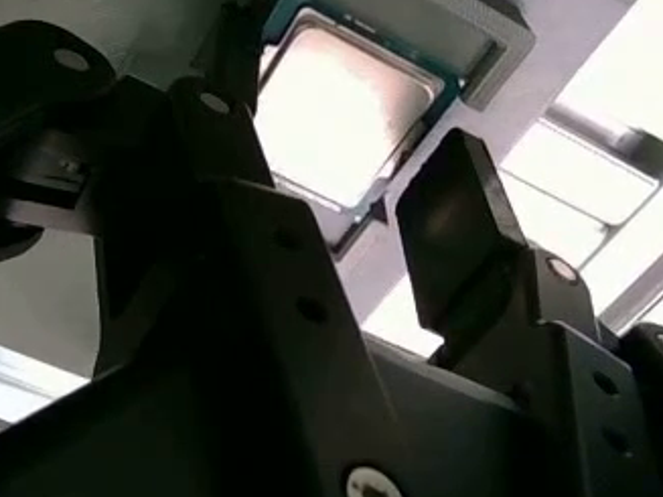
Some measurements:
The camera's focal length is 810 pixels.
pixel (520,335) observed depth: 11.2 cm.
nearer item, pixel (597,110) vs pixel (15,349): Pixel (597,110).
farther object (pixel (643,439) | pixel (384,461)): Pixel (643,439).
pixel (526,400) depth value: 10.0 cm.
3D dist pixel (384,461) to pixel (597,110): 12.2 cm.
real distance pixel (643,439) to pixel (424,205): 6.6 cm.
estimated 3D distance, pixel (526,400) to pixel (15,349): 14.4 cm.
